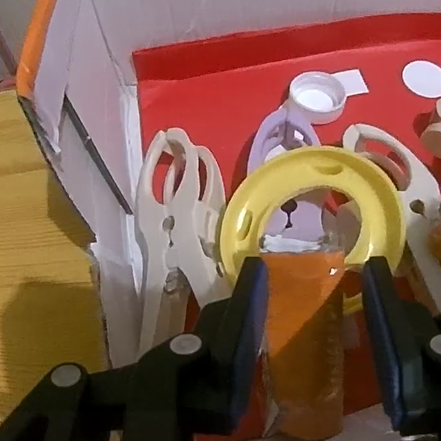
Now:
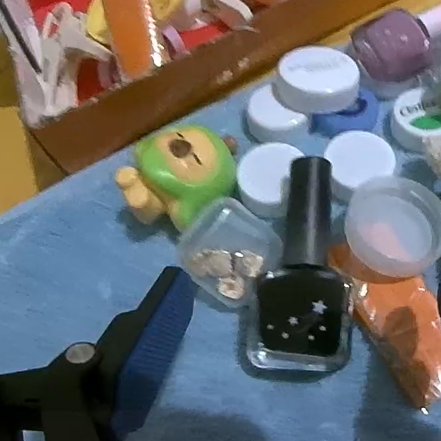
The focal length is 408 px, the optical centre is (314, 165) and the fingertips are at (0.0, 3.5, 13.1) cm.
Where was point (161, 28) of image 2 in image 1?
[343, 342]
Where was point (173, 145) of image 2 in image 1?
out of view
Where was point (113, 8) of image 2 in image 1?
[281, 286]
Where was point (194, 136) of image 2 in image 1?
out of view
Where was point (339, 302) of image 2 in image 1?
out of view
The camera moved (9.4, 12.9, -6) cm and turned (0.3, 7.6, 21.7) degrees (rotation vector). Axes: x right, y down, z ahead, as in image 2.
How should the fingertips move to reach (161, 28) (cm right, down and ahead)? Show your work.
Match in image 1: (343, 342)
Lens distortion: large, but it mostly cancels out here
With the camera's turn undone = (343, 342) rotated by (-0.3, -7.6, -21.7) degrees = (353, 329)
Shift in y = 329 − 28 = 301 px
Pixels from centre = 329 − 165 = 164 px
Depth = (focal length × move down − pixels from centre × move ahead) / shift = (408 × 12.9 − 164 × (-6)) / 301 = (5263.2 − (-984)) / 301 = 6247.2 / 301 = 20.8 cm
Right of the camera ≈ -8.5 cm
Down from the camera ≈ -7.6 cm
From the fingertips = (right, down, depth) − fingertips = (-8.5, -7.6, 20.8) − (0.0, 3.5, 13.1) = (-8.5, -11.1, 7.7) cm
If I closed now, would that point be between the fingertips? no
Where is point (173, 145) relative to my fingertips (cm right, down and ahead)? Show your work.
Match in image 1: out of view, so can't triangulate
Estimated depth ≈ 14.9 cm
Right of the camera ≈ -5.4 cm
Down from the camera ≈ -0.8 cm
From the fingertips = (right, down, depth) − fingertips = (-5.4, -0.8, 14.9) − (0.0, 3.5, 13.1) = (-5.4, -4.3, 1.8) cm
If I closed now, would that point be between the fingertips? no
